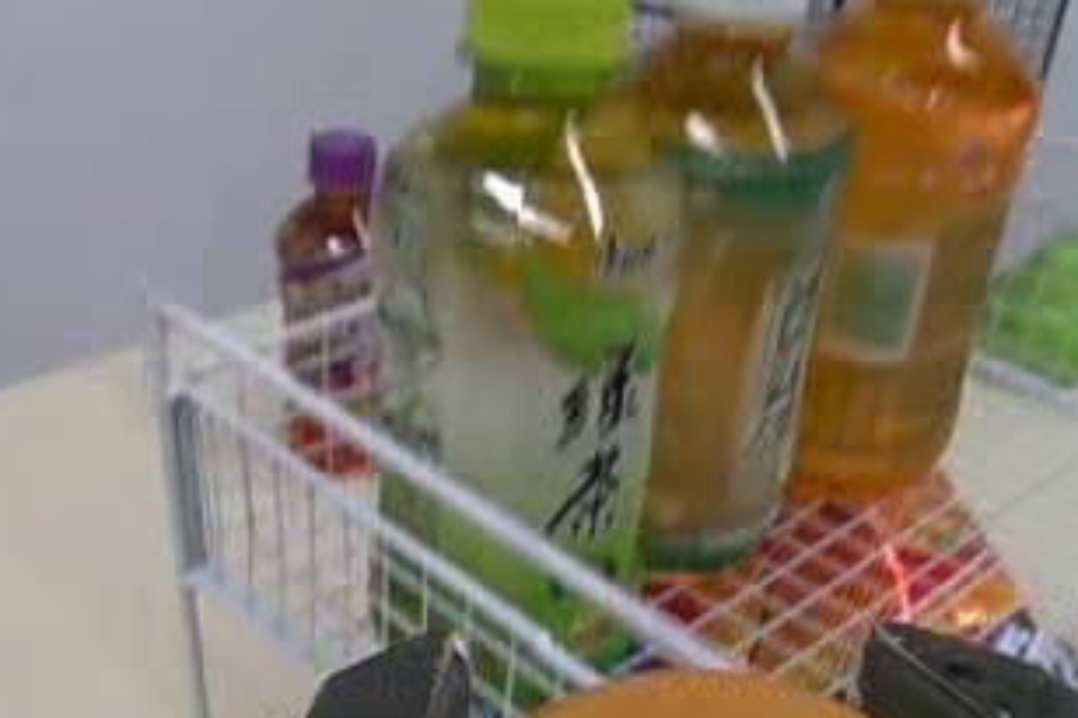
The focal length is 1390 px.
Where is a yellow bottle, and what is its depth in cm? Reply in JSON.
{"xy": [932, 89], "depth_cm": 30.6}
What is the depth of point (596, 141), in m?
0.24
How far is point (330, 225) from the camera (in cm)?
58.4
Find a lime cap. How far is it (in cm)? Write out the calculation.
Pixel: (551, 5)
Endpoints: (468, 3), (629, 14)
Span in the image = √((629 − 468)² + (14 − 3)²) = 161 px
Real span ≈ 2.7 cm
Depth = focal length × real span ÷ span in the image = 1390 × 2.7 ÷ 161 = 23.3 cm
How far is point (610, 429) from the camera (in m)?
0.26
